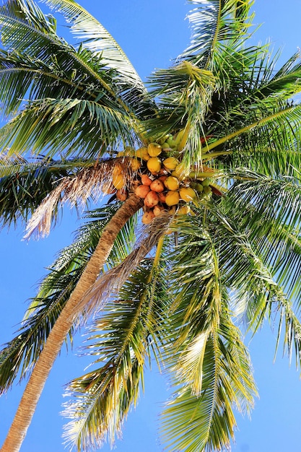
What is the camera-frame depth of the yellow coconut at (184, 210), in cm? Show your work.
Opposite edges: (177, 210), (190, 210)
True span across the line of sight ~ 14.3 cm
Span in pixels = 190 - 177 = 13 px
Focal length ~ 650 px
Depth = focal length * true span / span in pixels = 650 * 14.3 / 13 = 715.0 cm
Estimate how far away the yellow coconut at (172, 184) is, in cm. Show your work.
Opposite edges: (163, 183), (179, 183)
True span across the line of sight ~ 16.6 cm
Span in pixels = 179 - 163 = 16 px
Depth = focal length * true span / span in pixels = 650 * 16.6 / 16 = 674.4 cm
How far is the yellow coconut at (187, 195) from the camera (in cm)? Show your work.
Opposite edges: (179, 195), (195, 195)
True span across the line of sight ~ 18.0 cm
Span in pixels = 195 - 179 = 16 px
Depth = focal length * true span / span in pixels = 650 * 18.0 / 16 = 731.2 cm
